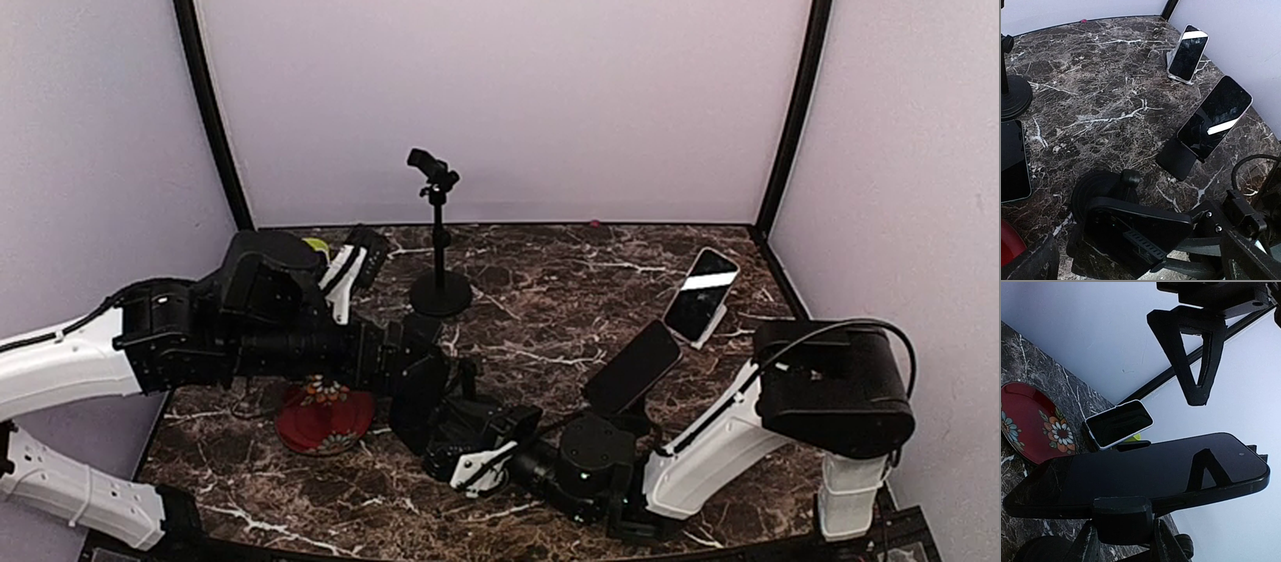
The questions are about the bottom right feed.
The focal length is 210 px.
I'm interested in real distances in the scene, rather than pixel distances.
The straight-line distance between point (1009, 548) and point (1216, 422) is 689 mm.
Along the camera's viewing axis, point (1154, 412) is 820 mm out.
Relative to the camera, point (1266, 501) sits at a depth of 534 mm.
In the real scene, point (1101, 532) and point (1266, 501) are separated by 646 mm, point to point.
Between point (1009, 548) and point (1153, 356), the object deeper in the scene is point (1153, 356).
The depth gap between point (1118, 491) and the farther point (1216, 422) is 600 mm.
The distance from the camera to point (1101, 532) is 76 mm.
